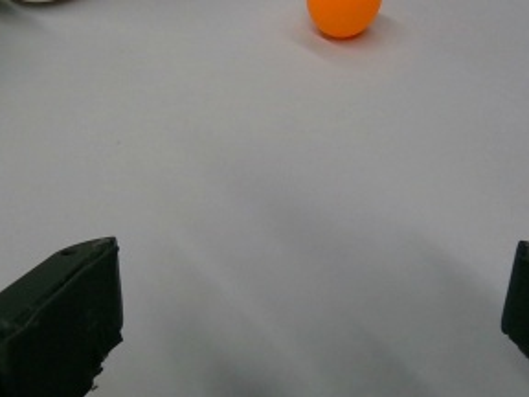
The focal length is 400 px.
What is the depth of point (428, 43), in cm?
21.7
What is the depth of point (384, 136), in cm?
17.9
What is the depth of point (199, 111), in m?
0.195
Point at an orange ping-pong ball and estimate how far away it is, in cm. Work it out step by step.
Pixel: (353, 21)
Endpoints: (313, 19), (373, 19)
Apparent size = 373 - 313 = 60 px
True size: about 3.2 cm
Depth = focal length * true size / apparent size = 400 * 3.2 / 60 = 21.3 cm
